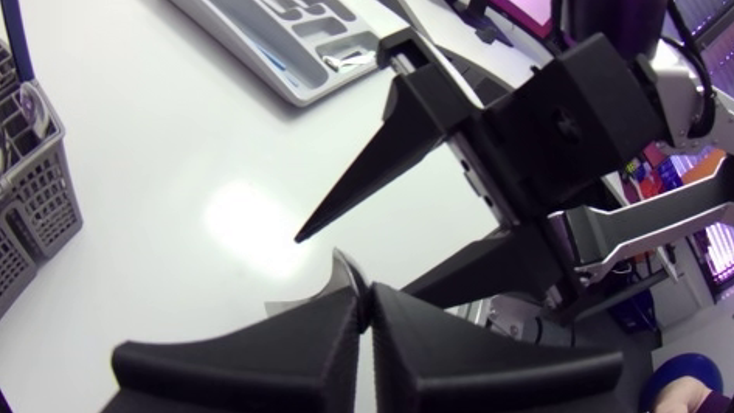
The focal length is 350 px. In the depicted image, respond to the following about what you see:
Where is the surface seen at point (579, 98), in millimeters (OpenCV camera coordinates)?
(71, -36, 99)

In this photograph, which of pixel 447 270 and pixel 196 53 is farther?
pixel 196 53

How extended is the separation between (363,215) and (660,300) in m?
3.420

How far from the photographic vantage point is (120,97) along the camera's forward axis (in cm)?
30.5

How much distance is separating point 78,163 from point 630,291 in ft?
6.603

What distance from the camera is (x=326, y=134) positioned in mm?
437

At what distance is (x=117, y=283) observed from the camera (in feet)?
0.743

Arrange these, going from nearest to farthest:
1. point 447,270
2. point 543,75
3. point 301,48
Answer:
point 543,75 < point 447,270 < point 301,48

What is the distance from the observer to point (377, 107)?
52.7cm

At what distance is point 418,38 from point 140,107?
1.032 ft

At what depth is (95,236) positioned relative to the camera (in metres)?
0.232

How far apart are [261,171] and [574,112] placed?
12.33 inches

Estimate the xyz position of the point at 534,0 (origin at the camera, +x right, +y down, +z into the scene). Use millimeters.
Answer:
(661, -810, 1101)

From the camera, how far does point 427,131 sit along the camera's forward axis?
0.450 feet

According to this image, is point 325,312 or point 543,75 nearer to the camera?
point 325,312

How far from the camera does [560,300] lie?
0.150m

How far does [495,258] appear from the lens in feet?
0.437

